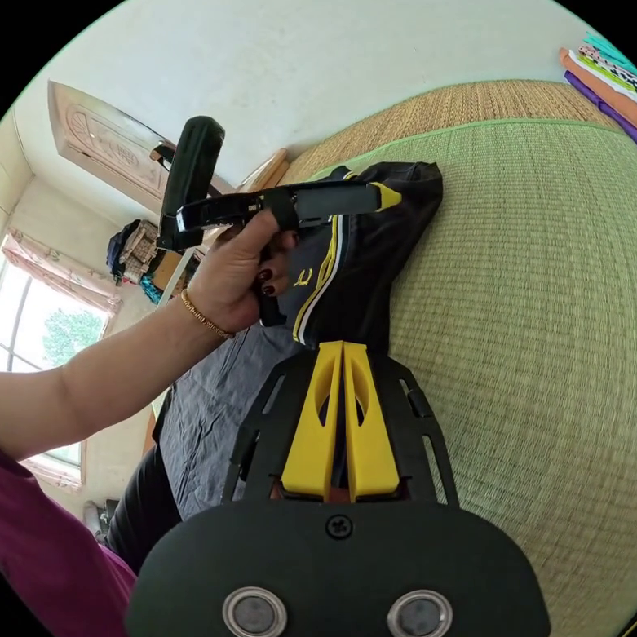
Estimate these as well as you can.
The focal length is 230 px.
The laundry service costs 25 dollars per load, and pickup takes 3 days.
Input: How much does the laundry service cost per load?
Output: 25 dollars
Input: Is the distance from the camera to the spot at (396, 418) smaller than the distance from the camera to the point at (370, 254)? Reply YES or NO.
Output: YES
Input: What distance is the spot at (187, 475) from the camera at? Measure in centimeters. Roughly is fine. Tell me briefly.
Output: Close to 27 cm.
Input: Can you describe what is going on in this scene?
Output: A person is holding a black hand-held device with a yellow tip over dark clothing on a green woven mat. The yellow jaws of another gripper are in the foreground, reaching toward the dark fabric. The room has pale walls, a window with a curtain, and a stack of colorful folded fabric at the far edge of the mat.
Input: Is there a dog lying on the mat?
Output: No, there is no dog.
